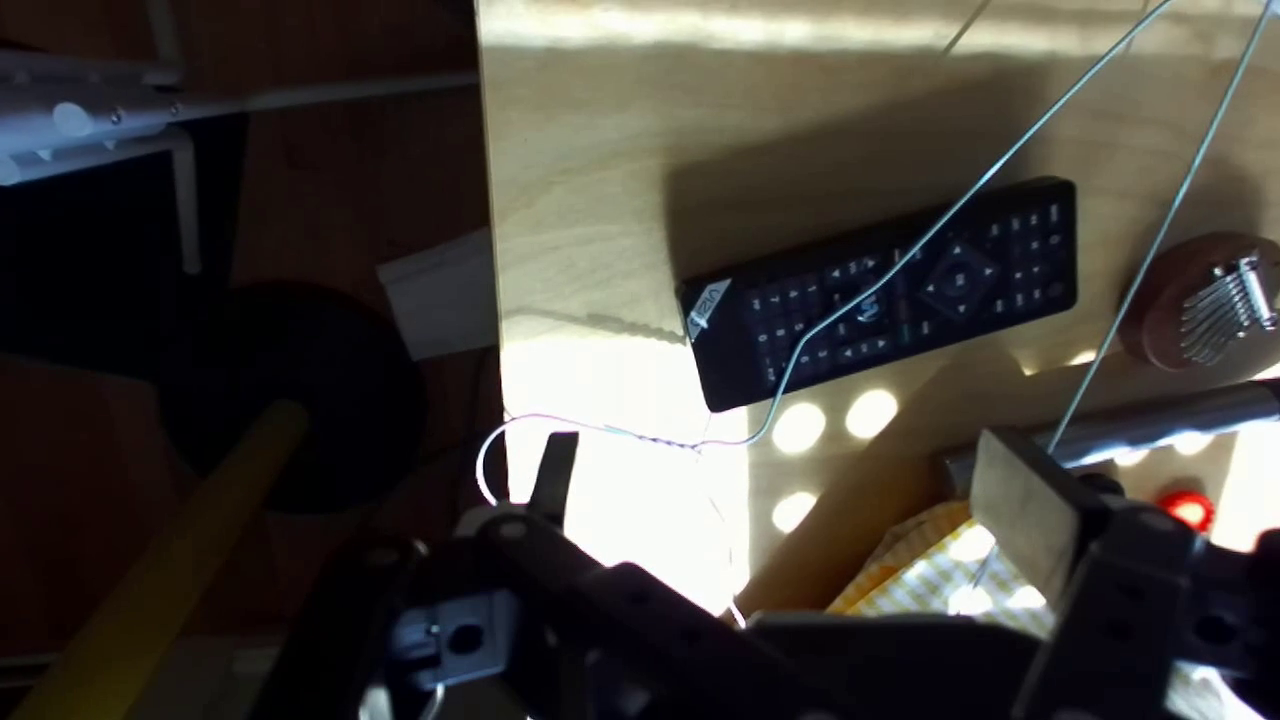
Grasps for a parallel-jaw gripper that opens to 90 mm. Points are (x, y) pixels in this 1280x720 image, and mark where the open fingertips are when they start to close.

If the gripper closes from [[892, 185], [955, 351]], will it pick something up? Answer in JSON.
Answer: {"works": true}

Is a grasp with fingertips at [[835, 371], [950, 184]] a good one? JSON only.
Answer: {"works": false, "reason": "finger_hits_object"}

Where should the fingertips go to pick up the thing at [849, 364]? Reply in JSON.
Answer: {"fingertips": [[869, 191], [934, 354]]}

